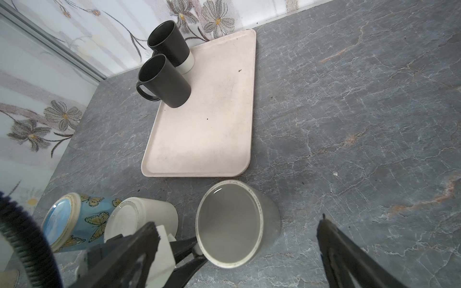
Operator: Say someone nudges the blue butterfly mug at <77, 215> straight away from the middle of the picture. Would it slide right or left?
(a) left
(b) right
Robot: (a) left
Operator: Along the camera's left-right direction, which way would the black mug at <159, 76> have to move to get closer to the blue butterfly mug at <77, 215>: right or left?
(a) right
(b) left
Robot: (b) left
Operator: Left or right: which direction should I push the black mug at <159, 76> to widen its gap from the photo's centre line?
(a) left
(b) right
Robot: (a) left
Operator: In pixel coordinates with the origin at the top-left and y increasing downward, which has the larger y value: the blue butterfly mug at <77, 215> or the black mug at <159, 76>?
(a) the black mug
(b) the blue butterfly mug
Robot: (b) the blue butterfly mug
